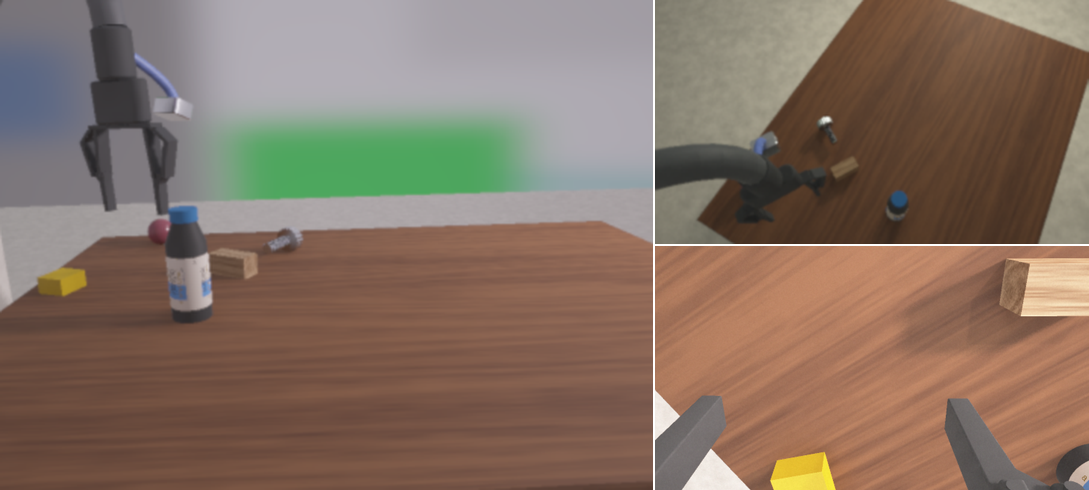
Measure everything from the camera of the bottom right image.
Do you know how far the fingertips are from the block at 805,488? Distance from the claw tips to the block at 805,488 is estimated at 4.6 inches.
